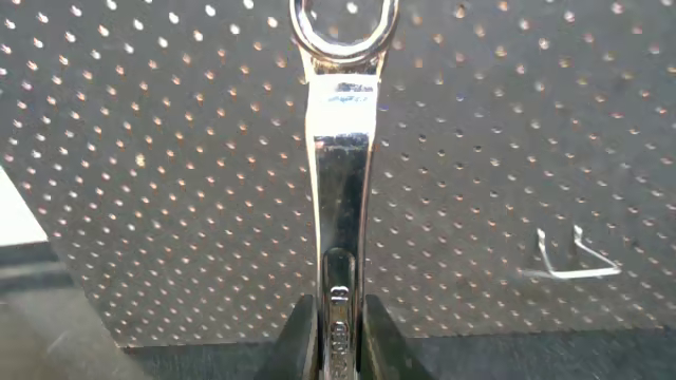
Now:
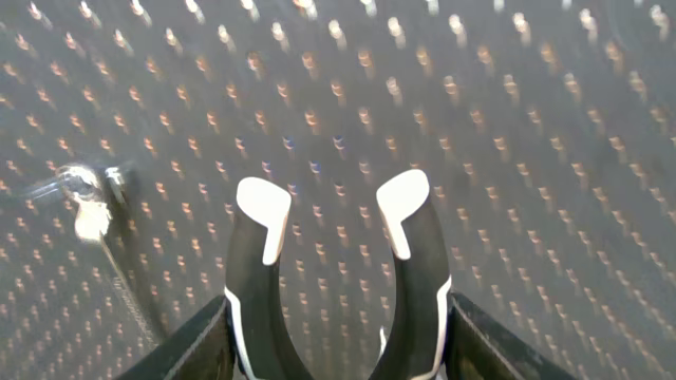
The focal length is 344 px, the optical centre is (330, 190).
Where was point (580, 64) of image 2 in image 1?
out of view
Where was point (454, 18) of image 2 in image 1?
out of view
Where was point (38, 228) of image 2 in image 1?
[252, 179]
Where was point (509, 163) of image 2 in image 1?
[659, 55]
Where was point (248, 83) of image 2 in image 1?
[447, 25]
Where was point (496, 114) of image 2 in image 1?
[651, 16]
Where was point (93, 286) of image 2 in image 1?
[293, 223]
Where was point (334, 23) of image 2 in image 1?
out of view
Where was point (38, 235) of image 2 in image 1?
[251, 185]
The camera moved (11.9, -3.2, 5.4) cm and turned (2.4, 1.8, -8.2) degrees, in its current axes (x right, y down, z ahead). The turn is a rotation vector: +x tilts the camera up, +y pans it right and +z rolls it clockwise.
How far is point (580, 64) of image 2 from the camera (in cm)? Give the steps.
In image 1: out of view, so can't triangulate
Depth ≈ 14.7 cm
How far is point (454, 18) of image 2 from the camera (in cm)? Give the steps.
In image 1: out of view, so can't triangulate
Depth ≈ 14.5 cm
